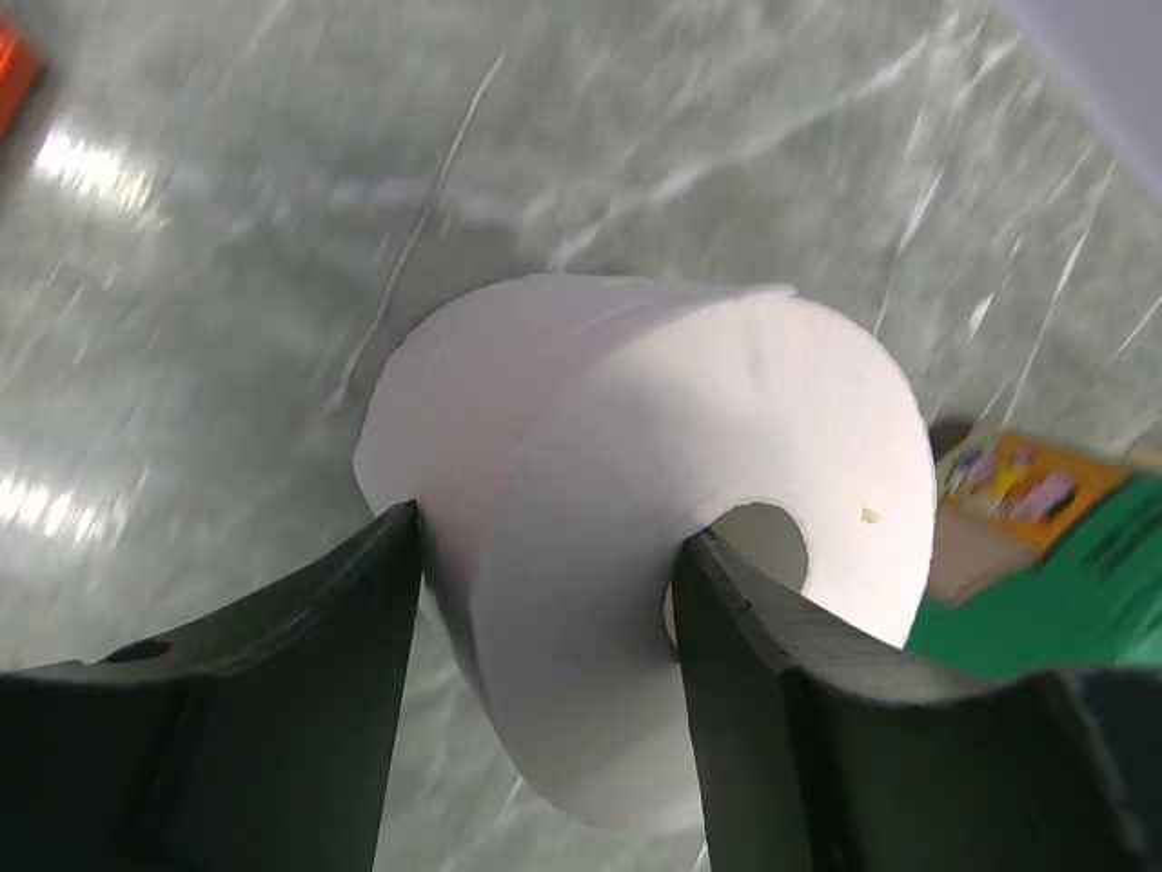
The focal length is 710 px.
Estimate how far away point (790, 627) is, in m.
0.09
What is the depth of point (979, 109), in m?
0.27
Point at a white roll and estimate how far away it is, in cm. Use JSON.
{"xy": [571, 422], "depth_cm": 11.5}
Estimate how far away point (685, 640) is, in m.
0.13
